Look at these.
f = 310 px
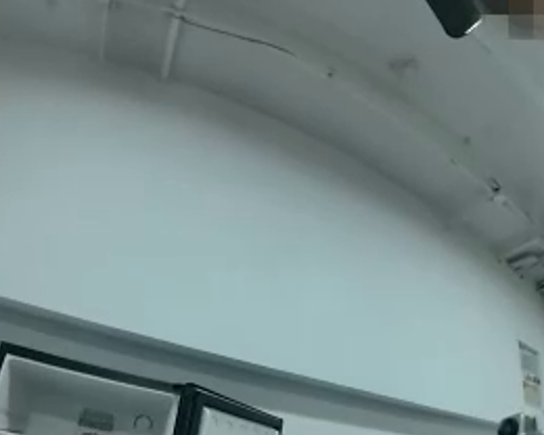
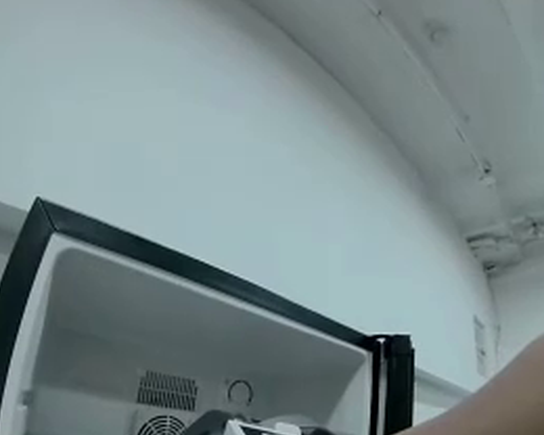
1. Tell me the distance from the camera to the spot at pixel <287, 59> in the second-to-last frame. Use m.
Its depth is about 1.84 meters.
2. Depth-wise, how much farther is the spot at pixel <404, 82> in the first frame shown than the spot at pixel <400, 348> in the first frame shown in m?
The spot at pixel <404, 82> in the first frame shown is 0.51 meters farther back.
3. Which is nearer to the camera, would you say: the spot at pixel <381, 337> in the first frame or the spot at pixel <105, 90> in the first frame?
Closer: the spot at pixel <381, 337> in the first frame
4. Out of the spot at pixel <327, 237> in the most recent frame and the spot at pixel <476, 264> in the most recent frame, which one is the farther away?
The more distant is the spot at pixel <476, 264> in the most recent frame.
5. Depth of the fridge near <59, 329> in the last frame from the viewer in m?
I'd estimate 0.32 meters.
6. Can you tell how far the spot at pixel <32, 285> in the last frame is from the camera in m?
Close to 0.18 meters.
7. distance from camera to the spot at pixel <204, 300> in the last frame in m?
Roughly 0.27 meters.
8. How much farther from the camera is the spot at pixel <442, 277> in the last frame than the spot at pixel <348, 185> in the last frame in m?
The spot at pixel <442, 277> in the last frame is 0.53 meters farther back.
